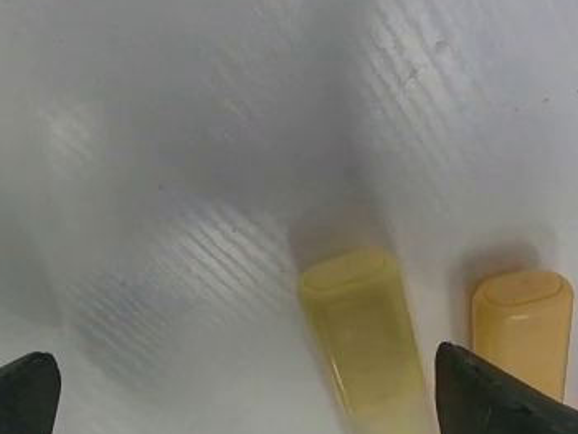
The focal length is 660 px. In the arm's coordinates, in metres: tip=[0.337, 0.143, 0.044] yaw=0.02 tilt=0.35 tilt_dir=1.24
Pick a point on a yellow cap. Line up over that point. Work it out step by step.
Yellow cap: at (522, 309)
Going straight down, the gripper lands at: (236, 311)
Gap right in the image ~ 0.067 m
Gap up in the image ~ 0.005 m
Image right, in the arm's axes = (cos(yaw), sin(yaw)) = (cos(0.02), sin(0.02)) = (1.000, 0.020)
Image up, in the arm's axes = (-sin(yaw), cos(yaw)) = (-0.020, 1.000)
Move = gap right * image right + gap up * image up = 0.067 * (1.000, 0.020) + 0.005 * (-0.020, 1.000) = (0.067, 0.006) m
New position = tip + move = (0.337, 0.143) + (0.067, 0.006) = (0.404, 0.149) m
Length of the move = sqrt(0.067**2 + 0.006**2) = 0.067 m
Lined up before the move (within 0.02 m)? 0.067 >= 0.02, so no
